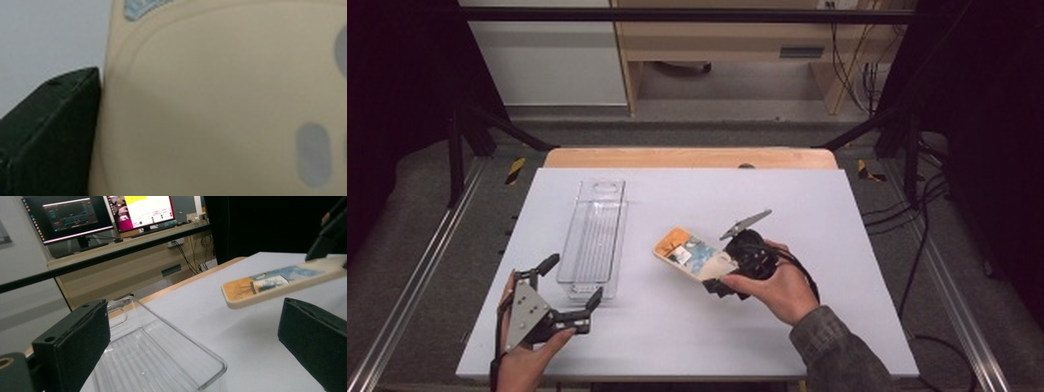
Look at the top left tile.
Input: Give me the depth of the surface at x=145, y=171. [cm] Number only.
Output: 8.3
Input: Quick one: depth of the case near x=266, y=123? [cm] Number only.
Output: 7.6
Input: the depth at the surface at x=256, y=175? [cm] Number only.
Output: 7.6
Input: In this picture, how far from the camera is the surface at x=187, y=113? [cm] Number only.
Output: 8.1
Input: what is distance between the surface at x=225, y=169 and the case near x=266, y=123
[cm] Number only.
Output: 1.1
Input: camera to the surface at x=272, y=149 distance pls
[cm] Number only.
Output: 7.5
